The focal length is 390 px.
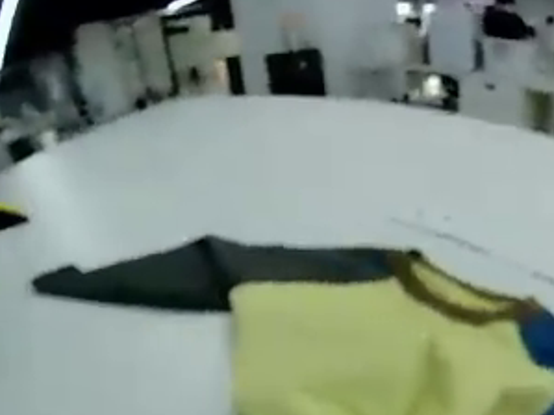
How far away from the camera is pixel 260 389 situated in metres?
0.172

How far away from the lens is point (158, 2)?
5147mm

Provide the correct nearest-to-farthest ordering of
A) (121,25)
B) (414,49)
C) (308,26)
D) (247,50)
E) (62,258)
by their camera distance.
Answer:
(62,258), (414,49), (308,26), (247,50), (121,25)

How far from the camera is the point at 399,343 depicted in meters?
0.177

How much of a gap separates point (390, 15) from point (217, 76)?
10.975ft

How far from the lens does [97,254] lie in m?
0.474

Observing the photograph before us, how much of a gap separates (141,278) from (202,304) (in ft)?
0.301

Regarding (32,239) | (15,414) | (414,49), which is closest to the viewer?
(15,414)

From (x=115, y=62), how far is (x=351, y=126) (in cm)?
552.5

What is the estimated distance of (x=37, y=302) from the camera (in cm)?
39.0

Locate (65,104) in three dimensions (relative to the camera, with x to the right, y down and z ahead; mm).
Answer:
(-3014, -1656, 4973)

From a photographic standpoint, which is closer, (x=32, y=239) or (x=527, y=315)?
(x=527, y=315)

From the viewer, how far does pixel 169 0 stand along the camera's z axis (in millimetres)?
5139

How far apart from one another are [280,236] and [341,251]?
0.083 meters

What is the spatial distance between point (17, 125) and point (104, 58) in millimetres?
1585

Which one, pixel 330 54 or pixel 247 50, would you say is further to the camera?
pixel 247 50

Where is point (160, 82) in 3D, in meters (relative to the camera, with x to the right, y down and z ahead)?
(-1.800, -2.046, 5.768)

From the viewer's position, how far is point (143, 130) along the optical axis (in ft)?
4.175

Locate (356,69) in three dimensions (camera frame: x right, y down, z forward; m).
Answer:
(0.569, -1.041, 2.717)

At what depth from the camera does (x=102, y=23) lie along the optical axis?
16.379 feet

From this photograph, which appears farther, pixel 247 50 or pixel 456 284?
pixel 247 50

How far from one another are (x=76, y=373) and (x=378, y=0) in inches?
126.96

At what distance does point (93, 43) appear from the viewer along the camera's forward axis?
5.015m
